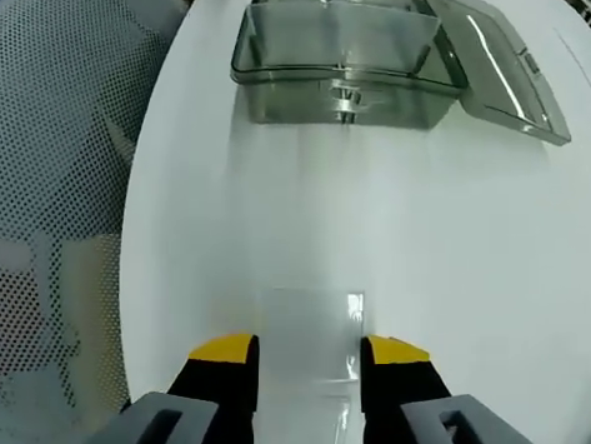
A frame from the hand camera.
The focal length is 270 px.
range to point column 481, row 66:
12.5 cm
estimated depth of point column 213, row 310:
12.7 cm
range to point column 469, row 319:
11.9 cm
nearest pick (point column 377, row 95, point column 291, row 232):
point column 377, row 95
